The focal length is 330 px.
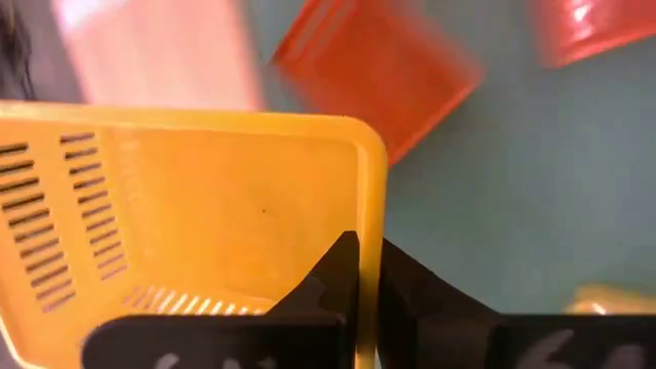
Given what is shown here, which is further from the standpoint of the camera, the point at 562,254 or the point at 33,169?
the point at 562,254

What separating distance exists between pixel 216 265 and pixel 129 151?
0.07 m

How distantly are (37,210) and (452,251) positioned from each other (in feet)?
1.11

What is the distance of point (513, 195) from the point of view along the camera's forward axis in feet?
1.05

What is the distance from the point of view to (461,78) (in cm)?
31.7

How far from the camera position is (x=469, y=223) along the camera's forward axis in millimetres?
341

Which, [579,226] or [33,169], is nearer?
[33,169]

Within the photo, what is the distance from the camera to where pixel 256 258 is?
0.17 metres

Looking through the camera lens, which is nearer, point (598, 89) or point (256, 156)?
point (256, 156)

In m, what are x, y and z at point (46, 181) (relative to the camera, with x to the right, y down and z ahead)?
(-0.129, -0.003, 0.148)

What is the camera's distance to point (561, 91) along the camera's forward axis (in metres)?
0.29

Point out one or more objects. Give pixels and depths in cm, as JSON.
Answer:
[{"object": "yellow basket", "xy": [195, 214], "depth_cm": 17.0}]

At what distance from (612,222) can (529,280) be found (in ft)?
0.29

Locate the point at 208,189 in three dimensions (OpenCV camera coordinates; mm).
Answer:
(-61, 1, 164)

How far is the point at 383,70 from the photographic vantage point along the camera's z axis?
1.129 feet

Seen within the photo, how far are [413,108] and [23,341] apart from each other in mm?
327

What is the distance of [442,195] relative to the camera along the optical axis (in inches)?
13.70

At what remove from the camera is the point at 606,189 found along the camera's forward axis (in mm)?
287
